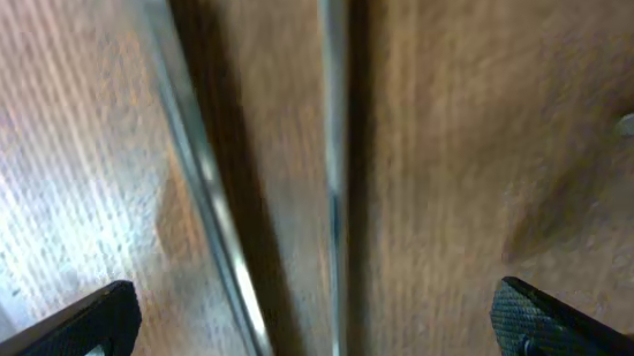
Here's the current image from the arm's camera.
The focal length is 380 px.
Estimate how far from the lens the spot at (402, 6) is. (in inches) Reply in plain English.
In camera coordinates, the spot at (402, 6) has a depth of 2.8 in.

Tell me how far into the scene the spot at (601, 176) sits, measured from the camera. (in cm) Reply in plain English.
The spot at (601, 176) sits 8.8 cm from the camera.

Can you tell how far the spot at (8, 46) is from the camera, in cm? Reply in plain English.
The camera is separated from the spot at (8, 46) by 7.8 cm.

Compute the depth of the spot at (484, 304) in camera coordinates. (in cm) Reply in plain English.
Looking through the camera, the spot at (484, 304) is about 11.0 cm away.

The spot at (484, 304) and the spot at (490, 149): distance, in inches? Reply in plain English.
A straight line from the spot at (484, 304) to the spot at (490, 149) would be 2.0 in long.

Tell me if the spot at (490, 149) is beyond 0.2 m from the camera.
no

